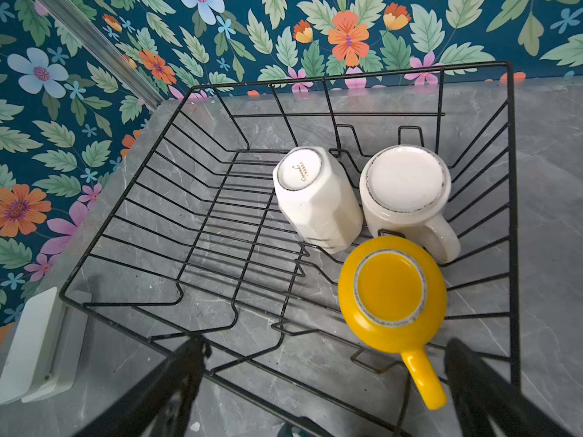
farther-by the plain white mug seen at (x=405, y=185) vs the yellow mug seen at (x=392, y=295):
4.6cm
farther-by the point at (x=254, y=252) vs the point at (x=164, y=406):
29.8cm
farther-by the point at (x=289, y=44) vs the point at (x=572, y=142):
19.1cm
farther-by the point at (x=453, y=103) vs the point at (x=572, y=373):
15.4cm
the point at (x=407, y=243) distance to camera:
18.0cm
